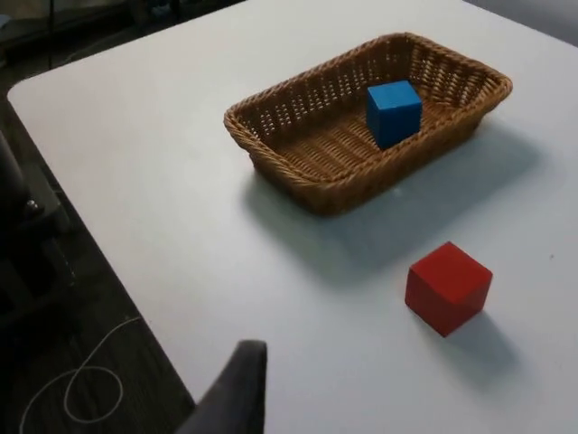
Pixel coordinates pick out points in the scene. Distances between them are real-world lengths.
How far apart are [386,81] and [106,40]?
2.420 metres

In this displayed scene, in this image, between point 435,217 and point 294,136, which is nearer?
point 435,217

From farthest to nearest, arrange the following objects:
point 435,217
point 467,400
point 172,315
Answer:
point 435,217, point 172,315, point 467,400

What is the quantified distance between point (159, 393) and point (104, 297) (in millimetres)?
362

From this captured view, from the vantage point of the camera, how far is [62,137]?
726 mm

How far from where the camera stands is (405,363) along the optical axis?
17.97 inches

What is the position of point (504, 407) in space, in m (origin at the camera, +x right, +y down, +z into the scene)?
(0.165, 0.133, 0.423)

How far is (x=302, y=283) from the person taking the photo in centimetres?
52.4

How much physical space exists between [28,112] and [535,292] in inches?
26.95

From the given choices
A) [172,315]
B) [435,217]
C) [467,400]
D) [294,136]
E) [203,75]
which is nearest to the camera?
[467,400]

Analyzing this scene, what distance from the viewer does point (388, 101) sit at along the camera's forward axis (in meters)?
0.617

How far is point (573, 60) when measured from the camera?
2.540 feet

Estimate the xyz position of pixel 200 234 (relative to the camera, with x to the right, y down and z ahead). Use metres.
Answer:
(-0.092, 0.002, 0.581)

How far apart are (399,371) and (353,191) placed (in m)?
0.189

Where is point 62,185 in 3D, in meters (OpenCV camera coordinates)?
(-0.266, -0.055, 0.655)

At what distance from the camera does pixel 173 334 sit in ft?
1.619

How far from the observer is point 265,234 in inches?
22.61

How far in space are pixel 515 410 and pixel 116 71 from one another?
712mm

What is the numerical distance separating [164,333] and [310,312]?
0.132 meters

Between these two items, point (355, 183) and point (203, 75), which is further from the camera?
point (203, 75)

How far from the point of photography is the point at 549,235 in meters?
0.545

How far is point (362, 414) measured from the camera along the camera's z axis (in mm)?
427

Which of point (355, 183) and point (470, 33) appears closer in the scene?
point (355, 183)
